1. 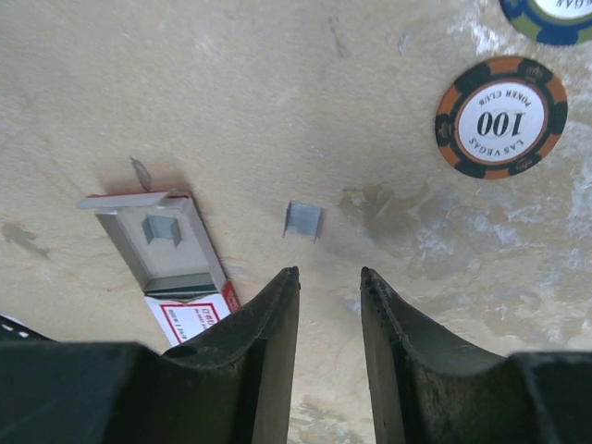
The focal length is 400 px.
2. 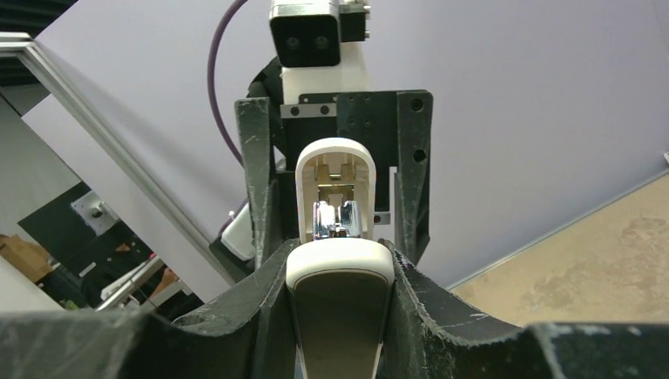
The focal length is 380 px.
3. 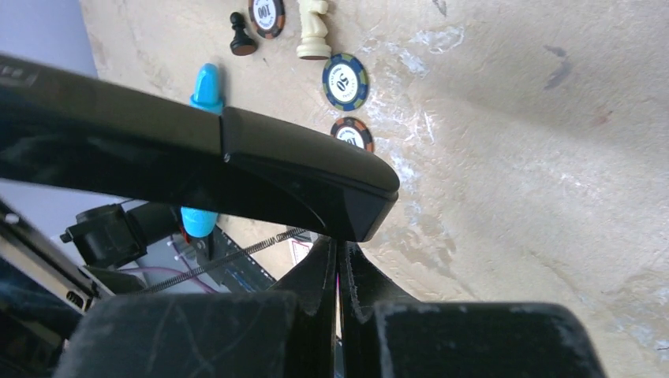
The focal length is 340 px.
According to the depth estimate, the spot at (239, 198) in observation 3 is 0.095 meters from the camera.
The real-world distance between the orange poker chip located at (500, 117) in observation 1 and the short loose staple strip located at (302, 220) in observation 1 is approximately 0.080 meters.
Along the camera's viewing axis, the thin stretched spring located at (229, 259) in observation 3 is 0.485 meters out.
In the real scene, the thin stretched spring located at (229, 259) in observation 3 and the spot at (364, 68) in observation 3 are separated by 0.357 meters, point to point.
